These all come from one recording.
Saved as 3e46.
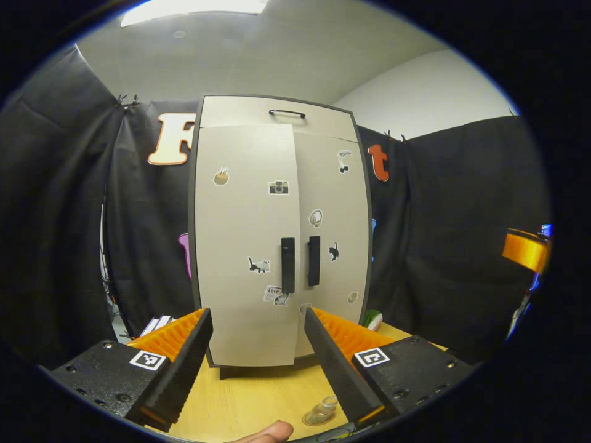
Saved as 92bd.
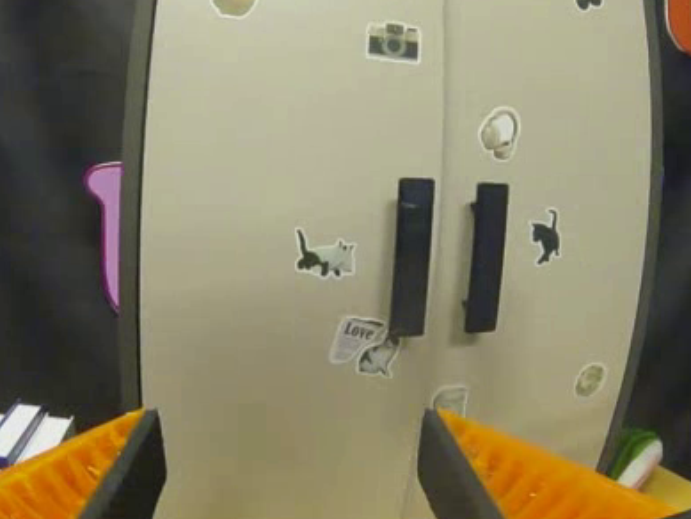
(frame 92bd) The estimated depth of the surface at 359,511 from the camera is 497 millimetres.
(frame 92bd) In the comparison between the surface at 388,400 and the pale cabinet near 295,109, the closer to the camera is the pale cabinet near 295,109.
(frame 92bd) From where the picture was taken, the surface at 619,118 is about 482 millimetres away.
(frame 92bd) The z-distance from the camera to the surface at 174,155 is 397 millimetres.
